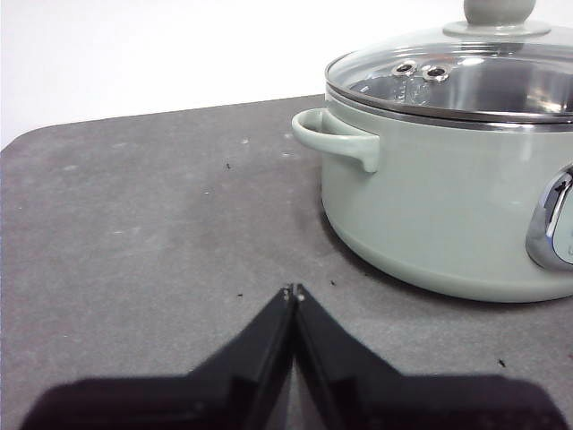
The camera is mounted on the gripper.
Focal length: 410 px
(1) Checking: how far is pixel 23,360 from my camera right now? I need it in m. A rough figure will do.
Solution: 0.27
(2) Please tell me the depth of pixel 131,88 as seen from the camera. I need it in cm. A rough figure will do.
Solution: 73
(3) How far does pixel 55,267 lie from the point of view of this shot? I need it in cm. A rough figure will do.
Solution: 36
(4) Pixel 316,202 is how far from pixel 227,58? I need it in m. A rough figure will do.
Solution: 0.44
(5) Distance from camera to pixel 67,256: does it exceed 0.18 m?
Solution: yes
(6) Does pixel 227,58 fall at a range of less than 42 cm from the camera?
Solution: no
